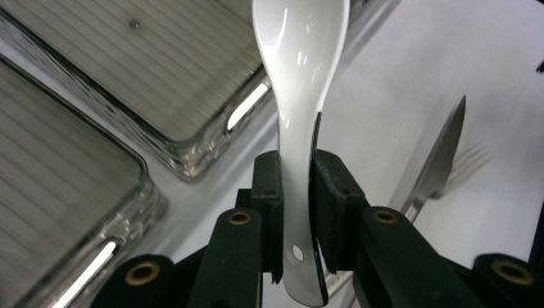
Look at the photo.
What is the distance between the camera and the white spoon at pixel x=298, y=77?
It's roughly 3.4 inches from the lens.
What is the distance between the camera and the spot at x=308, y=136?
It's roughly 3.4 inches from the lens.
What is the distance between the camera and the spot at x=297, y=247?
It's roughly 3.7 inches from the lens.
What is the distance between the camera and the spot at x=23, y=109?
It's roughly 7.6 inches from the lens.
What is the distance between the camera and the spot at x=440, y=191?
It's roughly 9.4 inches from the lens.
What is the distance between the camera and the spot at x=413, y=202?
It's roughly 8.4 inches from the lens.
